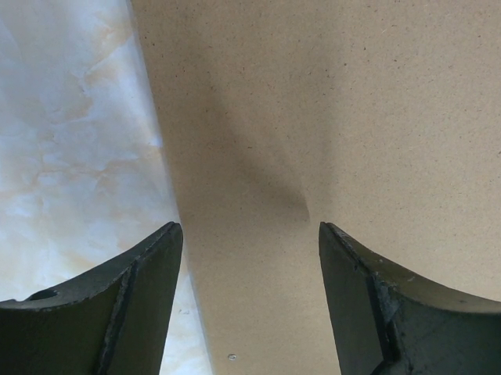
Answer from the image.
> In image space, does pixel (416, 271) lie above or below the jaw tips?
below
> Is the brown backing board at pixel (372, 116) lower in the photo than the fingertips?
no
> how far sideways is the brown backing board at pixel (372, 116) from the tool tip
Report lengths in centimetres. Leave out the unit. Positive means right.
5.1
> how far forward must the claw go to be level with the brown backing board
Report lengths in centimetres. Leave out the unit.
3.3
